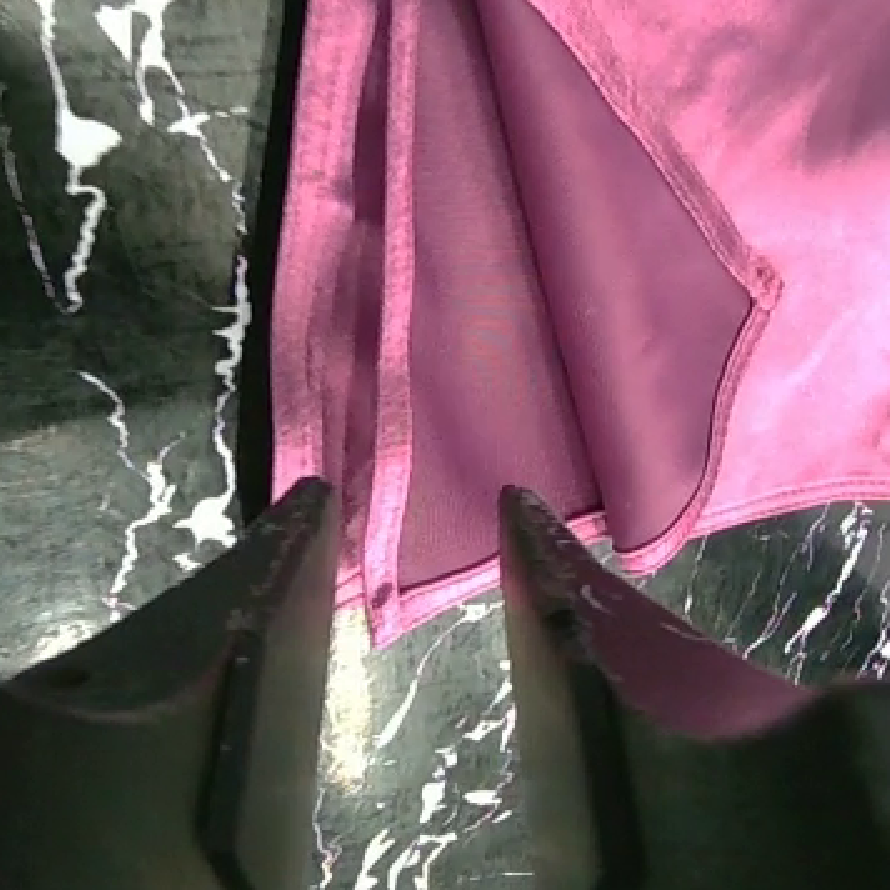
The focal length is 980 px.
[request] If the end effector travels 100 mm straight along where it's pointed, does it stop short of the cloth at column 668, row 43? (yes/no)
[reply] No
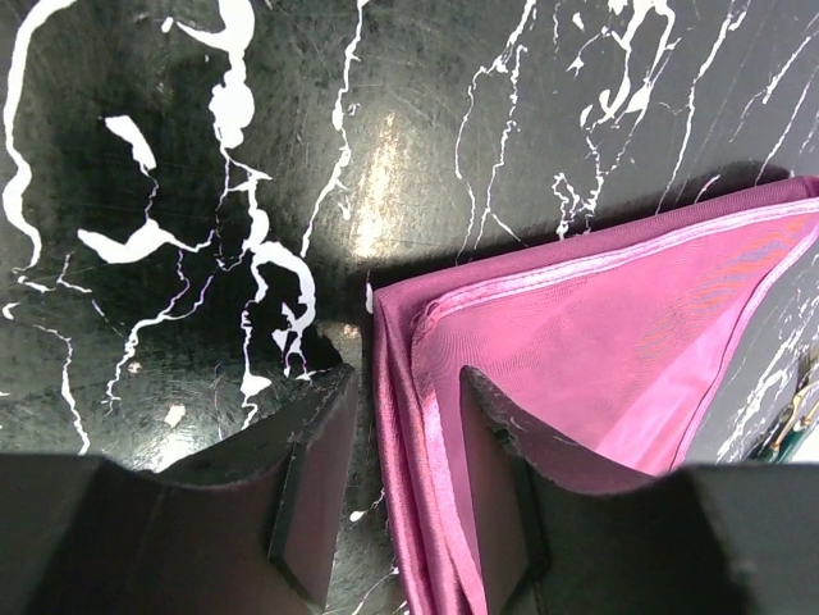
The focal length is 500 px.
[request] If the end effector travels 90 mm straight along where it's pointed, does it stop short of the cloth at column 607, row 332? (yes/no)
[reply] No
